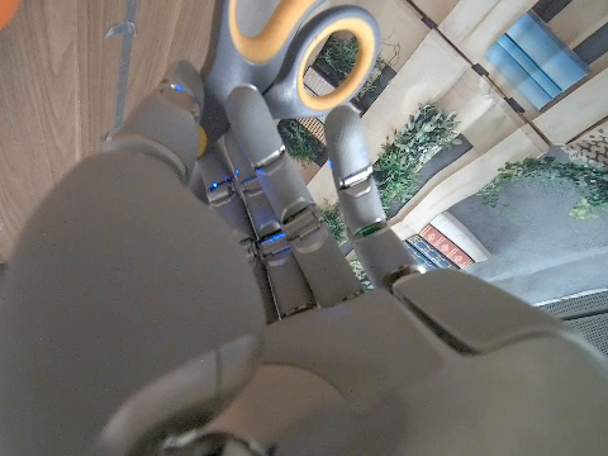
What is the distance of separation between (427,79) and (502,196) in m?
0.254

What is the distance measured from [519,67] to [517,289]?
1.413 feet

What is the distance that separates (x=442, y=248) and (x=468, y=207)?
116 millimetres

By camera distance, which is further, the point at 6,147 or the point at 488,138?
the point at 488,138

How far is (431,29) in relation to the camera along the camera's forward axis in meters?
0.501

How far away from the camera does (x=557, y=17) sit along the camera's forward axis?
1.519 feet

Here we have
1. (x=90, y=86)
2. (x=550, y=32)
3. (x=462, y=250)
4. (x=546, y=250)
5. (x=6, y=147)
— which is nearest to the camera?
(x=6, y=147)

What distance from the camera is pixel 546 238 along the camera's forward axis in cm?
61.0

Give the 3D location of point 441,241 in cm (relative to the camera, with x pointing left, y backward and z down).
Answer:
(-31.1, -71.5, 3.0)

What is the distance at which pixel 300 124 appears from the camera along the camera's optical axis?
61.6 centimetres

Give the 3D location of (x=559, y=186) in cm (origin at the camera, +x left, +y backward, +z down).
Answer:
(-42.5, -55.7, -6.3)

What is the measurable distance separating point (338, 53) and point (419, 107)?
172 mm

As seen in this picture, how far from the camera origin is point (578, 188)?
548 mm

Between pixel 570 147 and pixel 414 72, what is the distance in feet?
0.866

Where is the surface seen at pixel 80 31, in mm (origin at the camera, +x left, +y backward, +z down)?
(228, -260, -185)

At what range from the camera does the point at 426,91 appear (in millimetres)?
544

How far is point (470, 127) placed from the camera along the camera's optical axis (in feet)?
1.866

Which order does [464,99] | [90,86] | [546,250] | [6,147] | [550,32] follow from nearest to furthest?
[6,147] → [90,86] → [550,32] → [464,99] → [546,250]

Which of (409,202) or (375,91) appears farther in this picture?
(409,202)

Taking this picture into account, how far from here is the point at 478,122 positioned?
560 mm

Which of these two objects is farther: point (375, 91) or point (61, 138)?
point (375, 91)

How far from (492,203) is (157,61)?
0.654 meters

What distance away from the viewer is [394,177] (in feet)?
2.069
